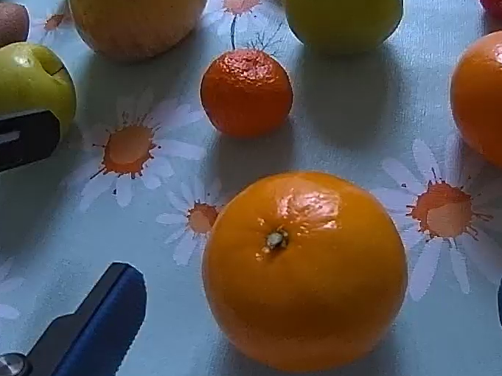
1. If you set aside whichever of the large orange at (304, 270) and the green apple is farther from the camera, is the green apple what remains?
no
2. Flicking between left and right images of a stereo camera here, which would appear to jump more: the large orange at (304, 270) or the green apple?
the large orange
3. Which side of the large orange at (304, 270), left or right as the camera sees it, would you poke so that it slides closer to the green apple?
right
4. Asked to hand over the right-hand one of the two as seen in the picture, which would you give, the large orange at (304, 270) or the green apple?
the large orange
